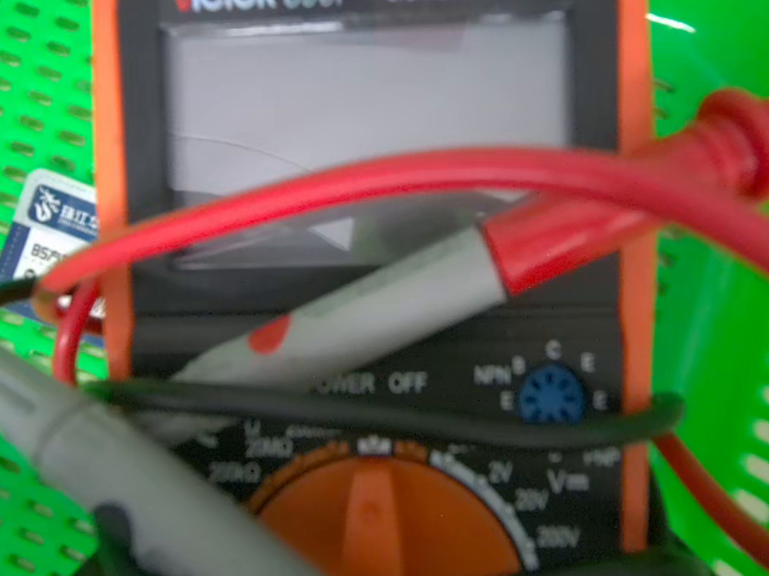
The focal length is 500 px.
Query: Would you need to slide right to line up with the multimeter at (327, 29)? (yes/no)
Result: no
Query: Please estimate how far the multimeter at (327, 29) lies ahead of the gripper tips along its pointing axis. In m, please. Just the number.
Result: 0.023
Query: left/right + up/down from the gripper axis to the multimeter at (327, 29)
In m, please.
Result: left by 0.011 and up by 0.080
